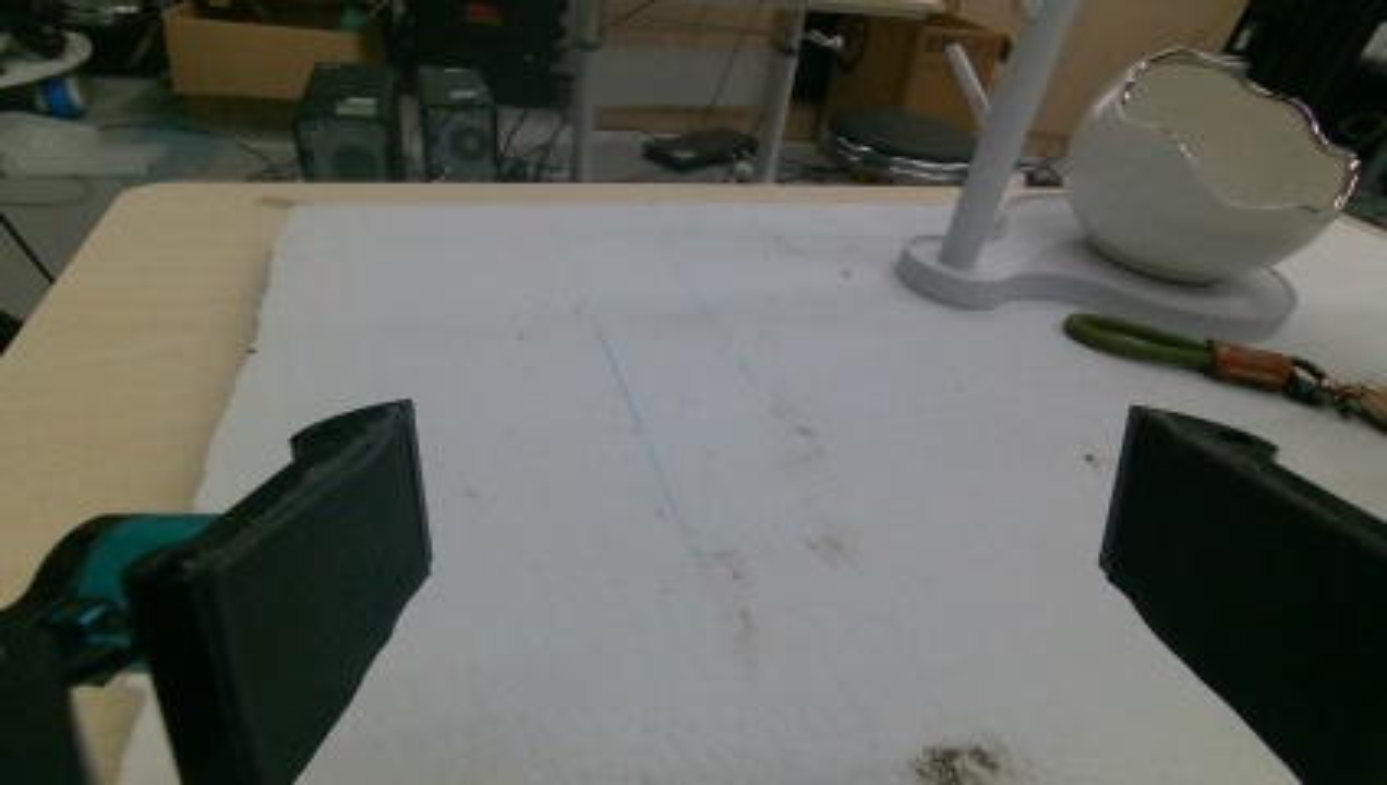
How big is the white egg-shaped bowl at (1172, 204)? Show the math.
Physical size ≈ 12.5 cm
Edge pixels: (1094, 101), (1296, 246)
Size in pixels = √((1296 - 1094)² + (246 - 101)²) = 249 px
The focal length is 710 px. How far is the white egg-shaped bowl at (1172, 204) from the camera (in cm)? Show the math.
Distance = focal length × physical size / size in pixels = 710 × 12.5 / 249 = 35.6 cm
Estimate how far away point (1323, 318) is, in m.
0.420
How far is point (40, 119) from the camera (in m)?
2.011
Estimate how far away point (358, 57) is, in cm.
208.1
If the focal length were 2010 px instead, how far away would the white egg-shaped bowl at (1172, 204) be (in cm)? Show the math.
Distance = focal length × physical size / size in pixels = 2010 × 12.5 / 249 = 100.9 cm
